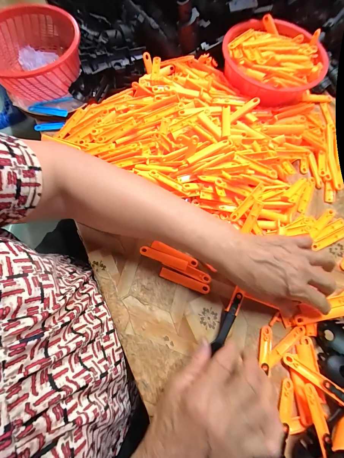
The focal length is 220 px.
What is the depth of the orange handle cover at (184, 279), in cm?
32.3
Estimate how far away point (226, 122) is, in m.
0.363
